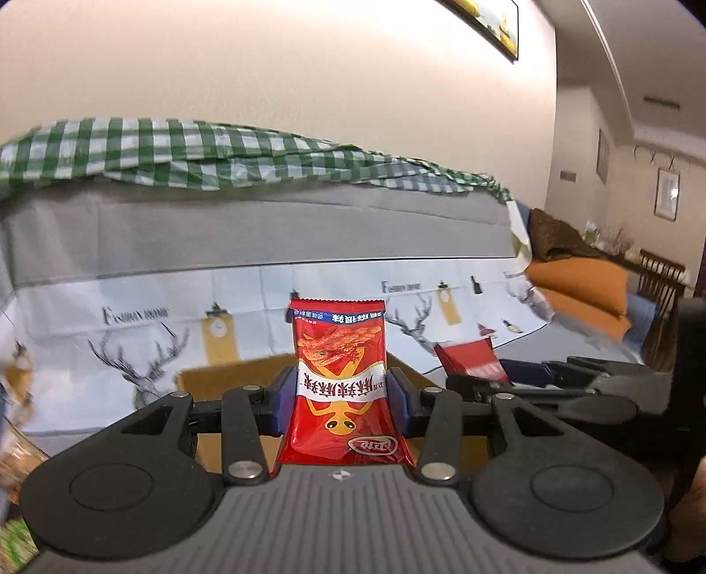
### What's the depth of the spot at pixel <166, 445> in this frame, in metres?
About 0.062 m

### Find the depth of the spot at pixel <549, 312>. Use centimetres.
About 106.0 cm

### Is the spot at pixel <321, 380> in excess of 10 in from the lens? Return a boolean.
False

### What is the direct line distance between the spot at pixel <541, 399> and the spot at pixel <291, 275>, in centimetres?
About 57.5 cm

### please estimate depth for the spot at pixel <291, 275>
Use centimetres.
About 67.6 cm

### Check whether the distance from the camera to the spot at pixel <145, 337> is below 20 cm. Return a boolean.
False

